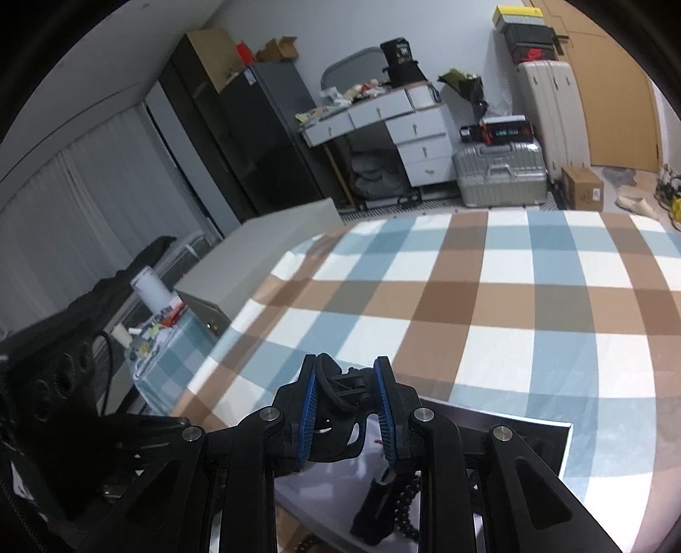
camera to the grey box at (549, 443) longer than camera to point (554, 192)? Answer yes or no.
no
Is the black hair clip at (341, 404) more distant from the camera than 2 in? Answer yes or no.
yes
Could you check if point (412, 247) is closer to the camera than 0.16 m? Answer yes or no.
no
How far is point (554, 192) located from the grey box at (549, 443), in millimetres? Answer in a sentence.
Measured point to point, point (554, 192) and the grey box at (549, 443) are 1507 mm apart.
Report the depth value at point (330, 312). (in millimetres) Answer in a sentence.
In this image, the depth of point (330, 312) is roughly 337 mm.
